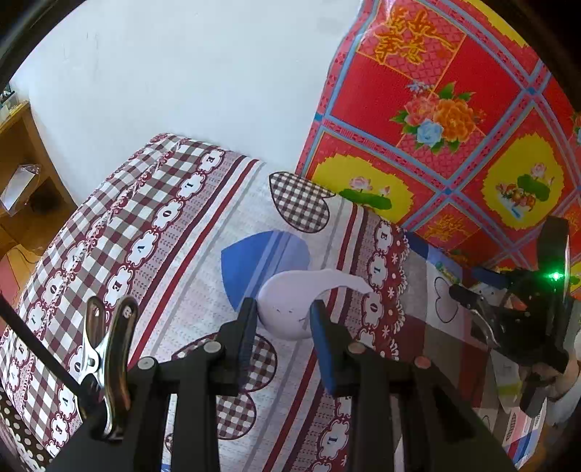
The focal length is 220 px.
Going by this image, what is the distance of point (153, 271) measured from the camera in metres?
0.154

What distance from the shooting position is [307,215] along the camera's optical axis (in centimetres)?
21.0

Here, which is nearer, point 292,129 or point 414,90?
point 414,90

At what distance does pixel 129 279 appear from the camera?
0.475 ft

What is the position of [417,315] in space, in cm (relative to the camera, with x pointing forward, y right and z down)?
(18.5, 13.5, 6.7)

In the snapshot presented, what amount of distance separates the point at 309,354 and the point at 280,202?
0.139 m

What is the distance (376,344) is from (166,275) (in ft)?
0.589

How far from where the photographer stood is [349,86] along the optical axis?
13.4cm

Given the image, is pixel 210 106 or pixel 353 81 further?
pixel 210 106

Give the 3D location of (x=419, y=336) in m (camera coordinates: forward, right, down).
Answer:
(0.175, 0.133, 0.086)

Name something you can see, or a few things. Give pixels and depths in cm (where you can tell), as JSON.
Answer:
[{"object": "red floral quilt", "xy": [454, 120]}, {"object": "patchwork sheet", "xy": [203, 203], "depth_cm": 19.5}, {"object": "plain white wall", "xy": [182, 73], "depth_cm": 16.6}, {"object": "bed", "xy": [174, 232], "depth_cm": 17.4}]

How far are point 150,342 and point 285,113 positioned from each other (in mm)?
223

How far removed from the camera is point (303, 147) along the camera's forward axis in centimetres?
20.8

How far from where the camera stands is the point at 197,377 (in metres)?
0.061

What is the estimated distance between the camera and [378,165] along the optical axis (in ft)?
0.611

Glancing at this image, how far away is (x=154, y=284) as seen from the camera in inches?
5.90

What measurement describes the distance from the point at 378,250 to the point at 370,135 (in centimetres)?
11.1

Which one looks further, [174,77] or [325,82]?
[174,77]
